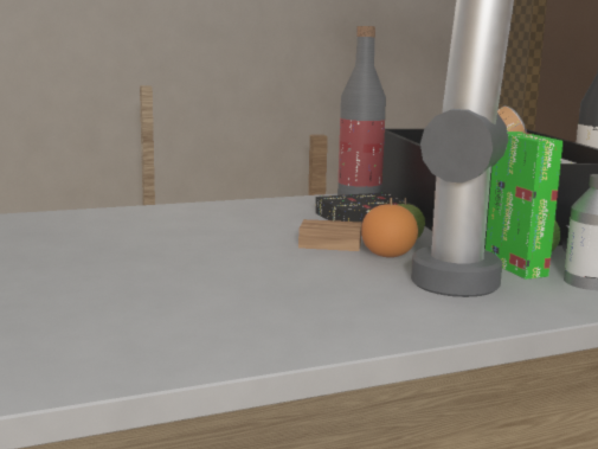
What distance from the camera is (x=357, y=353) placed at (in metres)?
0.752

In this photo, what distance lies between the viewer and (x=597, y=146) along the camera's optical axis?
1329mm

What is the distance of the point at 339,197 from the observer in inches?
51.25

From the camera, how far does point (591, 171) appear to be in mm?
1128

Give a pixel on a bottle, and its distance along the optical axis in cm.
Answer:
[361, 123], 131.1 cm

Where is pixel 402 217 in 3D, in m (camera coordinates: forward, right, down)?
(1.039, 0.135, -0.009)

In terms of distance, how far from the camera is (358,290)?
932 millimetres

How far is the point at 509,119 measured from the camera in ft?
4.541

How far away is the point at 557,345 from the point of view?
0.825 metres

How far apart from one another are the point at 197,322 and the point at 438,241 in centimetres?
30.2

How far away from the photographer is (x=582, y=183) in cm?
112.9

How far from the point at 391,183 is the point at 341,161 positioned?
0.108m

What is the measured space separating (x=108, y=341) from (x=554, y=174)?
55.9cm

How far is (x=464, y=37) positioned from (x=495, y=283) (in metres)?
0.285

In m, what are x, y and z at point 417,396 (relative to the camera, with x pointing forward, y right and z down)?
(2.696, 0.403, 0.585)

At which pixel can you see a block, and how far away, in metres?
[329, 235], 1.096 metres
